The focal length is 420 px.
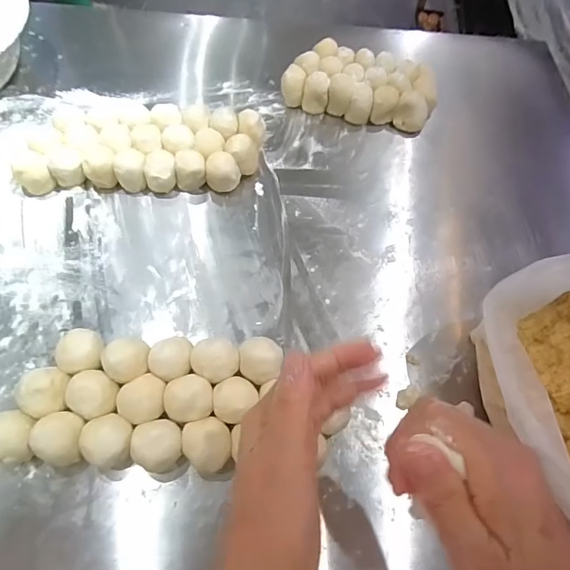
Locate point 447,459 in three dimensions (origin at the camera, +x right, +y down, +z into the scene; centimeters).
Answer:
(7.8, 8.3, 19.9)

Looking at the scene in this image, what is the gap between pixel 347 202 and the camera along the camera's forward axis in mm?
545

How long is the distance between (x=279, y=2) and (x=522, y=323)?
241.2 centimetres

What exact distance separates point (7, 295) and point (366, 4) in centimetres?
244.7

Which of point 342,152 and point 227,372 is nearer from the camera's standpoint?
point 227,372

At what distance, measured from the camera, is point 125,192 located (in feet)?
1.712

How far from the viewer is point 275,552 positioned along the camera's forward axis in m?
0.201

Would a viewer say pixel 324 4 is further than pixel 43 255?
Yes

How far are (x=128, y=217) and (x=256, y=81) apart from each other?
39.8cm

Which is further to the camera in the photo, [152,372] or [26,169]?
[26,169]

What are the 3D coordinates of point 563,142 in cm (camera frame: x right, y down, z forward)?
(41.7, -21.3, 62.6)

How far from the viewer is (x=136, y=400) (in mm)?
371

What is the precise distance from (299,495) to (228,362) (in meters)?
0.200

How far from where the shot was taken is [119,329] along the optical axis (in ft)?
1.449

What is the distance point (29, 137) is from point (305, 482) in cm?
54.0

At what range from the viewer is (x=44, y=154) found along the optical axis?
19.48 inches

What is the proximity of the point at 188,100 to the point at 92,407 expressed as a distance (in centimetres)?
45.1

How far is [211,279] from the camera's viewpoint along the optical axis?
47.5cm

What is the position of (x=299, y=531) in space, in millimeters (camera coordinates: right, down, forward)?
(7, 123, 208)

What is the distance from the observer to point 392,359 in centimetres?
44.4

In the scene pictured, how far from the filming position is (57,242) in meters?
0.484

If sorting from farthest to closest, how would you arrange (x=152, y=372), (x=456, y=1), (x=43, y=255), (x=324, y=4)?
(x=324, y=4), (x=456, y=1), (x=43, y=255), (x=152, y=372)

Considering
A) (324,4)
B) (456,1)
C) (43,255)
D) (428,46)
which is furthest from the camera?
(324,4)
